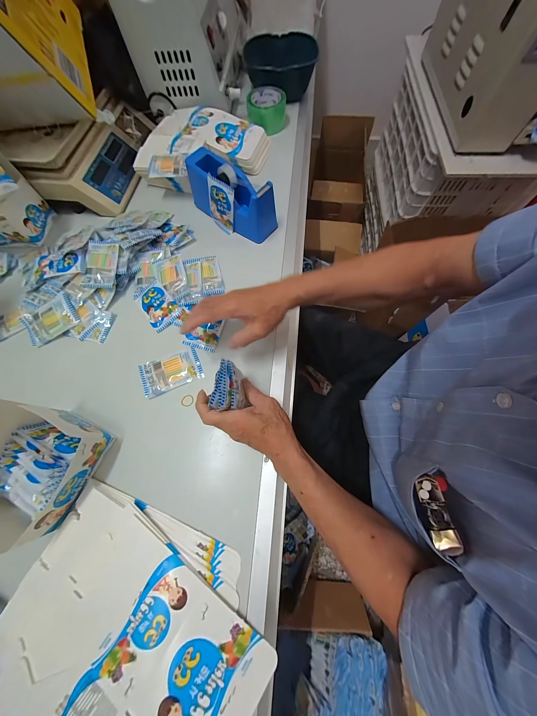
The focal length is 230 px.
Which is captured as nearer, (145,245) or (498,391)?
(498,391)

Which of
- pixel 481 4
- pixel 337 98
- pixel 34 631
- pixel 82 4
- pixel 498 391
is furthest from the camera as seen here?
pixel 337 98

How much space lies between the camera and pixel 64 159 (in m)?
0.479

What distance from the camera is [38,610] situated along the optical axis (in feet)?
0.946

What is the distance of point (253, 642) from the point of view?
10.97 inches

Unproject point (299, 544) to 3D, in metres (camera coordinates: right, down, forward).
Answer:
(0.079, 0.474, 0.576)

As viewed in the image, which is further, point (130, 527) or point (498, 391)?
point (130, 527)

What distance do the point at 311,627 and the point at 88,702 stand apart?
63.6cm

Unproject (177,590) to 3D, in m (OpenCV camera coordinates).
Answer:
(-0.117, 0.300, 0.291)

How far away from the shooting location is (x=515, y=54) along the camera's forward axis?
0.483 metres

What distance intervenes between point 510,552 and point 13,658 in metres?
0.544

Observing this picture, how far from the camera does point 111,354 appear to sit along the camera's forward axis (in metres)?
0.519

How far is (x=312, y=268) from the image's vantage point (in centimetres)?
103.6

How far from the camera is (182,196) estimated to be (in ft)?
1.850

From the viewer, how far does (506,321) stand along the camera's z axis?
0.224m

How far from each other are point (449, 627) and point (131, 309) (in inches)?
24.93

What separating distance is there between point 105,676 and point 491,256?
0.643m

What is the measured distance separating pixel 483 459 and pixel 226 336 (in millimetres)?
362

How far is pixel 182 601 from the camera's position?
0.941 feet

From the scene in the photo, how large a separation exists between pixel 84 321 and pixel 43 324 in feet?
0.246

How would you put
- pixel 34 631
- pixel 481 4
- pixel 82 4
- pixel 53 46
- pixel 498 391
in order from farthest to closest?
pixel 481 4 → pixel 82 4 → pixel 53 46 → pixel 34 631 → pixel 498 391

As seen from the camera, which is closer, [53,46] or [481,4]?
[53,46]

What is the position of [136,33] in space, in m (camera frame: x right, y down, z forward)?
(-0.296, -0.727, 0.506)
